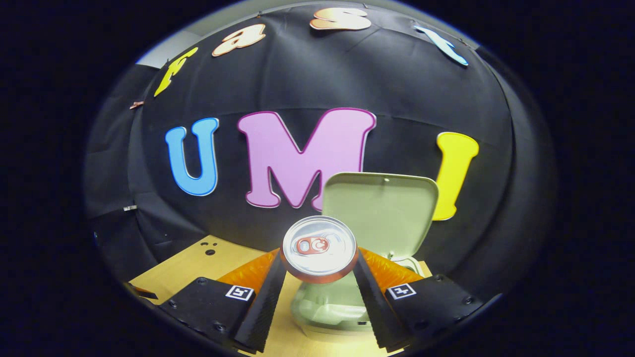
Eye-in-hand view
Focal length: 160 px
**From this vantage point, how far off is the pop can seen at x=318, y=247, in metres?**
0.102 m or so.

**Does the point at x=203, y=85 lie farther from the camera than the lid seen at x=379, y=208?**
Yes.

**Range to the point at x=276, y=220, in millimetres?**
That's 489 mm.

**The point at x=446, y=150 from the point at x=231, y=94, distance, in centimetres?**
Straight line: 62.0 cm.

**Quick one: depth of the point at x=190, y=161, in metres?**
0.435 m.

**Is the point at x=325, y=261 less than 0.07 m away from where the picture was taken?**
No.

